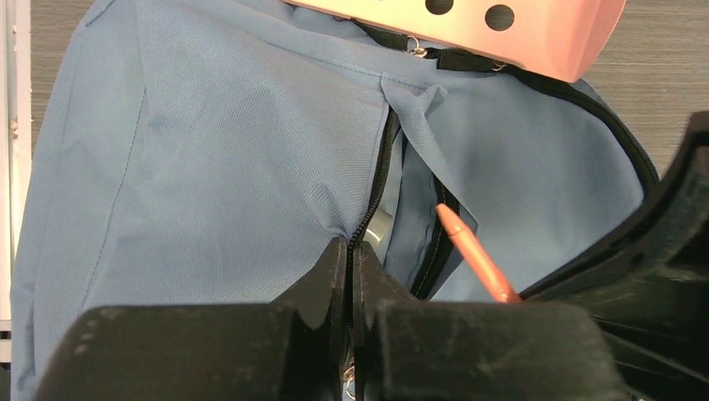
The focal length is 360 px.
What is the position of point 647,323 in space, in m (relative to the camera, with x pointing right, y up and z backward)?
(0.112, -0.047, -0.137)

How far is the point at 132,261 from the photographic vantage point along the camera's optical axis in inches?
8.82

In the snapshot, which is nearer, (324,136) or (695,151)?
(695,151)

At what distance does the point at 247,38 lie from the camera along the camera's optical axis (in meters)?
0.231

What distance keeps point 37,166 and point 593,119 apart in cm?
37.9

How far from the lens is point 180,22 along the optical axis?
22.2 centimetres

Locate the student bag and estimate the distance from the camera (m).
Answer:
(209,168), 0.225 m

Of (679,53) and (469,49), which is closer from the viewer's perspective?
(469,49)

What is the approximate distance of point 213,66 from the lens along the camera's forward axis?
0.721ft

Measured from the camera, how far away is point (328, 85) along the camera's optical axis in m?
0.227

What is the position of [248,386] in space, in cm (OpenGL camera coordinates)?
(-1.0, -1.8, -3.4)

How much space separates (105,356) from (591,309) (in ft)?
0.564

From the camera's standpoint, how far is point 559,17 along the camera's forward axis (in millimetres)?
240

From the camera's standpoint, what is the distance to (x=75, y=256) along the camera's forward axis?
22.7 cm

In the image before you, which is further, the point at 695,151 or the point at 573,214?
the point at 573,214

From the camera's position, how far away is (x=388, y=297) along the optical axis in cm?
8.5

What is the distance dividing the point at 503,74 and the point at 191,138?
21.7 centimetres

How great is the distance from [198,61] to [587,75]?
0.326 metres
